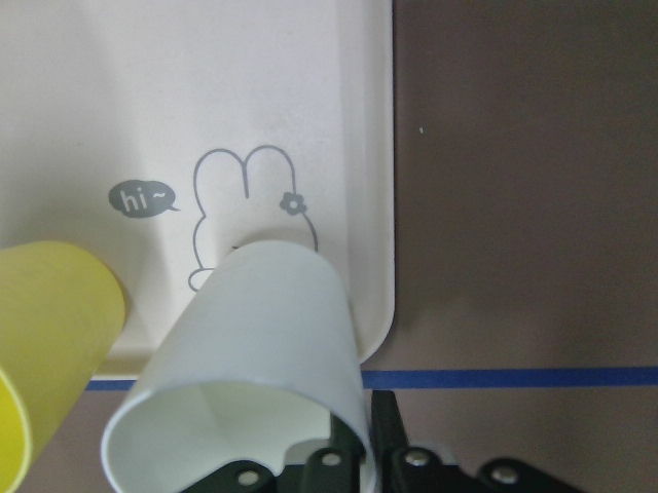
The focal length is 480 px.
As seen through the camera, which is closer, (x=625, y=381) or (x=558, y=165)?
(x=558, y=165)

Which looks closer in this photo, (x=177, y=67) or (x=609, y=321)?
(x=177, y=67)

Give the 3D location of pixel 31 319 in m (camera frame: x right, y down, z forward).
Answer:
(-0.093, 0.022, 0.148)

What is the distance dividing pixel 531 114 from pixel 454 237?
0.055 m

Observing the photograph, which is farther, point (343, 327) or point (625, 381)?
point (625, 381)

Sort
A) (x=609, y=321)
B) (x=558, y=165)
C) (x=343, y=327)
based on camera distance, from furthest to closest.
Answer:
(x=609, y=321), (x=558, y=165), (x=343, y=327)

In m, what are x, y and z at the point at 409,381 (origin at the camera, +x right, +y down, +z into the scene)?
(0.036, 0.062, 0.222)

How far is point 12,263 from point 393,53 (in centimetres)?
15.6

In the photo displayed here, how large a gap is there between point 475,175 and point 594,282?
2.79 inches

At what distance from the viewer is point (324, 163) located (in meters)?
0.190

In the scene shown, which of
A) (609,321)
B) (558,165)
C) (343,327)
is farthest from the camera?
(609,321)

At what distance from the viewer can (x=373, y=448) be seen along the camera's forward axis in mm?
139

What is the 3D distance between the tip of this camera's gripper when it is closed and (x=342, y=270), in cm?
6.5

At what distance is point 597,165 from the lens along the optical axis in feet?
0.610

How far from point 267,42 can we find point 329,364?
0.388ft

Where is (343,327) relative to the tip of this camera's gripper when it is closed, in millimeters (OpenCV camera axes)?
(-8, -30, 4)

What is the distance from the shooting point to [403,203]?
195 mm

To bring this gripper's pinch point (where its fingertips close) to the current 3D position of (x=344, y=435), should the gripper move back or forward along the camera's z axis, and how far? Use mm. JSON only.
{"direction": "back", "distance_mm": 33}

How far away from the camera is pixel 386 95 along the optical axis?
179 mm

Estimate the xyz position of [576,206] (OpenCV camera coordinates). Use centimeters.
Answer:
(9.8, -1.7, 19.1)

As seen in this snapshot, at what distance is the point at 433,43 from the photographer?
0.573 ft

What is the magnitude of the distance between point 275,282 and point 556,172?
0.118 meters

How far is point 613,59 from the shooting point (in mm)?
173

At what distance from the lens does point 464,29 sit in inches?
6.78

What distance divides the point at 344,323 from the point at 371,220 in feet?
0.156

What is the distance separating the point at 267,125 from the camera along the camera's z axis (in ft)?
0.610

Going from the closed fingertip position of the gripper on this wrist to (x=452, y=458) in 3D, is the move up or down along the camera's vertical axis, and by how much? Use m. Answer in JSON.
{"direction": "down", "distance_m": 0.034}
